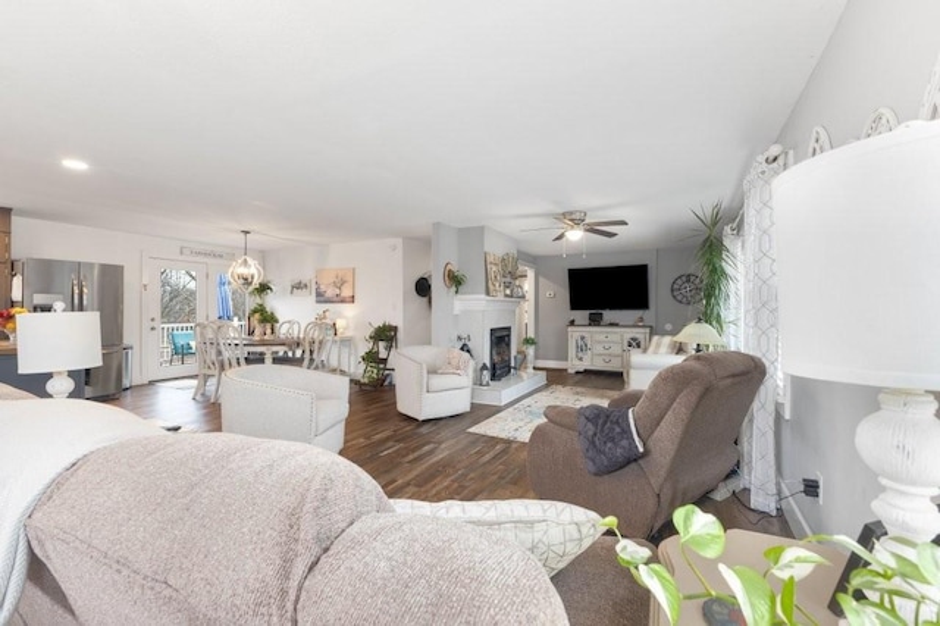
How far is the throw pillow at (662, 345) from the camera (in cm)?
496.9
